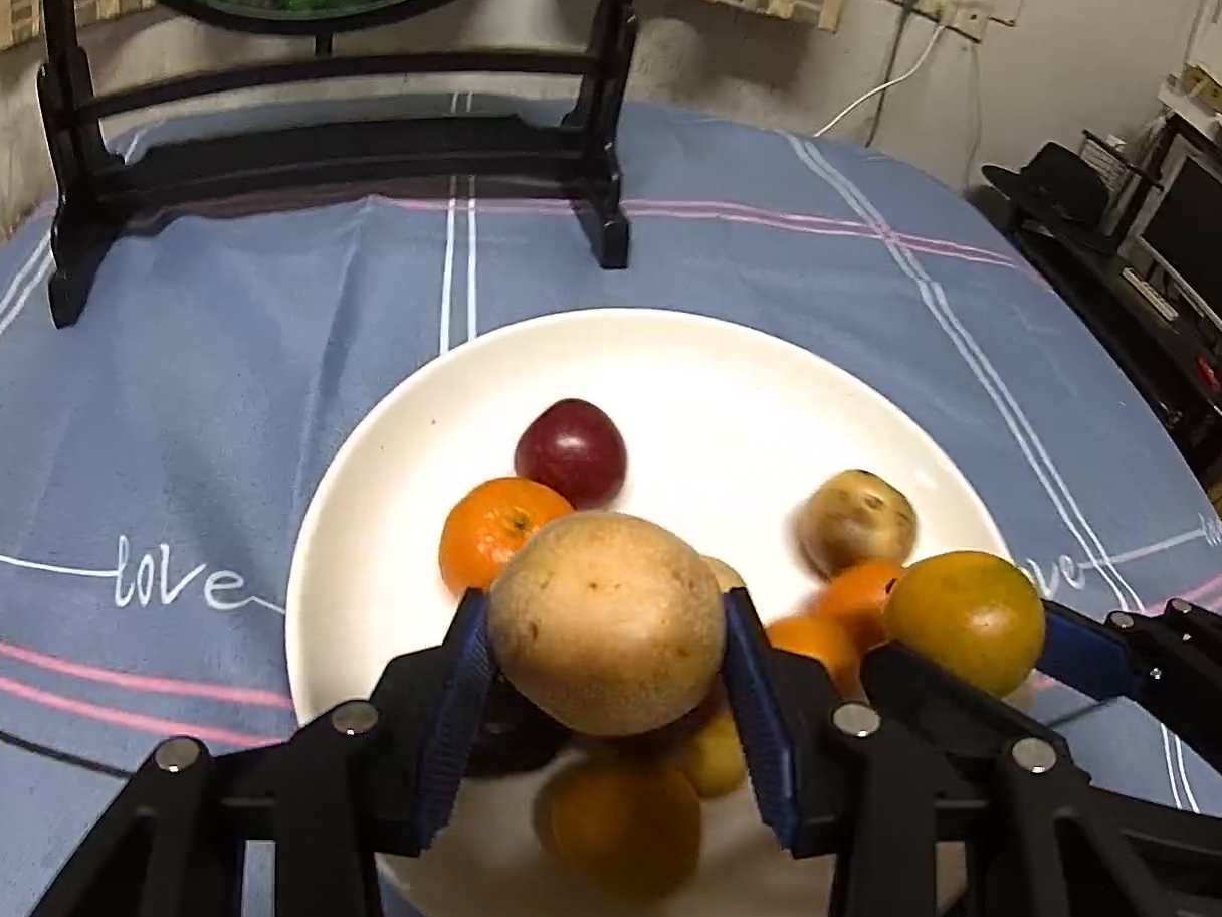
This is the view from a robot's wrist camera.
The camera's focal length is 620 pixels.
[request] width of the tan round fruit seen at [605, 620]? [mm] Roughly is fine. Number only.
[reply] 43
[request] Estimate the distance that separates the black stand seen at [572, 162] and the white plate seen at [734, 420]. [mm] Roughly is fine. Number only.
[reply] 212
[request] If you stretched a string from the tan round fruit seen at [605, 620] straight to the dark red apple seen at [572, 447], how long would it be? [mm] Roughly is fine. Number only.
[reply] 105
